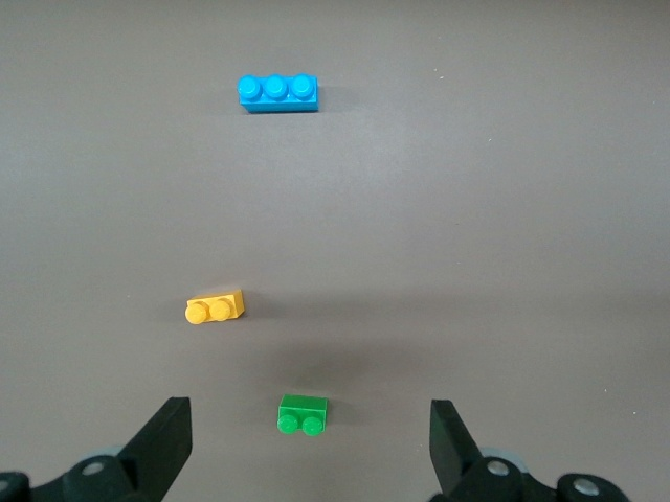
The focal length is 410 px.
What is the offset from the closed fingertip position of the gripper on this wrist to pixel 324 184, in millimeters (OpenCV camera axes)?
(-9, -156, 375)

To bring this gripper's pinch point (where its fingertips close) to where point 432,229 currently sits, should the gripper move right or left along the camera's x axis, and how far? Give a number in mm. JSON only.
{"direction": "right", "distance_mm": 137}

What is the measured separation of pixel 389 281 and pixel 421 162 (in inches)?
6.45

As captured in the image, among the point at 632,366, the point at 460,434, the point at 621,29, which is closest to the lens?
the point at 460,434

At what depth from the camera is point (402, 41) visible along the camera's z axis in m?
0.518

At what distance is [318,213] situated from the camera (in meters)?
0.543

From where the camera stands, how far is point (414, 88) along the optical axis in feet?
1.718

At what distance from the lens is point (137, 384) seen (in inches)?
22.60

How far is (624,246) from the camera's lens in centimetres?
53.9

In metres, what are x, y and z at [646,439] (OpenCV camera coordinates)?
(0.434, 0.260, 0.567)

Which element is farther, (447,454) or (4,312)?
(4,312)

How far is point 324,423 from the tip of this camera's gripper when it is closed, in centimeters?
39.8

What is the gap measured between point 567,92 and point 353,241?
33.8 centimetres

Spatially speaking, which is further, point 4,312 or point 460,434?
point 4,312

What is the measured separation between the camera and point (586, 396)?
1.845ft

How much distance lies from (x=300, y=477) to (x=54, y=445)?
14.26 inches

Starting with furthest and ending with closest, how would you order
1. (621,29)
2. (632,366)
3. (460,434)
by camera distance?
(632,366)
(621,29)
(460,434)

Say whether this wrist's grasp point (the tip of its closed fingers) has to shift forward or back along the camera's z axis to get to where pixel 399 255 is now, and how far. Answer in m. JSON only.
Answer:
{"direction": "forward", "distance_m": 0.382}

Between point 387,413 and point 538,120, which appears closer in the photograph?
point 538,120

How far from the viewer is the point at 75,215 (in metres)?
0.550

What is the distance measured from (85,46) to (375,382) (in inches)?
23.33

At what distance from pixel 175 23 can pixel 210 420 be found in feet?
1.777

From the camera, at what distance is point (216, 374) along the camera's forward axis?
57.0cm

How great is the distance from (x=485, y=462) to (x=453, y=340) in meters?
0.472

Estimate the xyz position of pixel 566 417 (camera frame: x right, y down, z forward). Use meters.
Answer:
(0.322, 0.229, 0.566)

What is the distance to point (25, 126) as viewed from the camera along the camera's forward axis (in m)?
0.538

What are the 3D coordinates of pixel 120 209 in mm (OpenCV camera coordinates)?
(-295, -62, 548)
